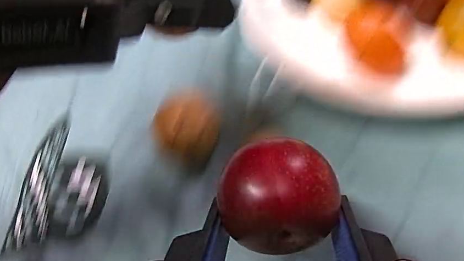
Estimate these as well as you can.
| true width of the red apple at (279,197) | 40mm |
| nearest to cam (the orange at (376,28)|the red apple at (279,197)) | The red apple |
